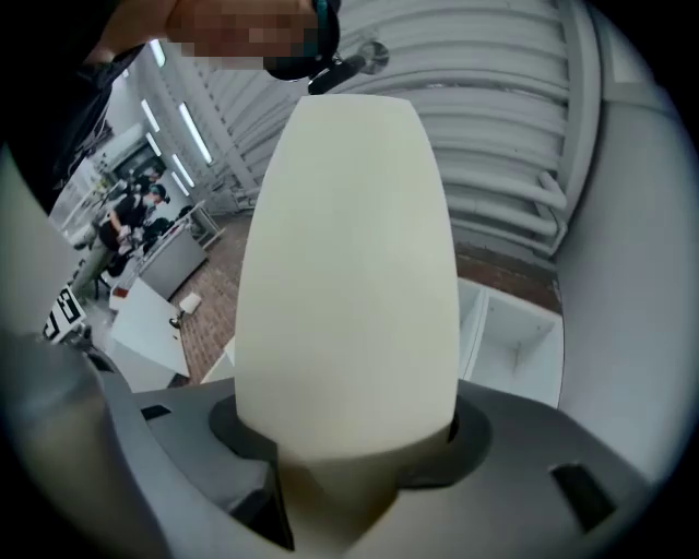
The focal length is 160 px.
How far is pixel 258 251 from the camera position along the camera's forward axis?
6.2cm

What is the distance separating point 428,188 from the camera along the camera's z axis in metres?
0.063

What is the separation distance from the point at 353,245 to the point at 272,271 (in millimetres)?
33

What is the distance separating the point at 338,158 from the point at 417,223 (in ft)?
0.158

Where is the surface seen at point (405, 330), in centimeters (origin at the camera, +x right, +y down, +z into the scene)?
(1.9, 1.8, 5.4)

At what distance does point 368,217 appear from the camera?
6.2 centimetres

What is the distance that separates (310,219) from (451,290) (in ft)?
0.200

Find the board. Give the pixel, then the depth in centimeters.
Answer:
(351, 262), 5.9 centimeters

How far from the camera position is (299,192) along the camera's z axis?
0.066 metres

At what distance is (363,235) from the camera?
61mm

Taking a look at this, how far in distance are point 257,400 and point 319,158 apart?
0.359 feet

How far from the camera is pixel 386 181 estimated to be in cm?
6.4

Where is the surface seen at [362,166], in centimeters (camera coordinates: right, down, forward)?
(0.6, -5.2, 6.7)

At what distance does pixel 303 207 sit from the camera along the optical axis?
0.211ft

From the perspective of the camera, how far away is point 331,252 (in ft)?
0.198
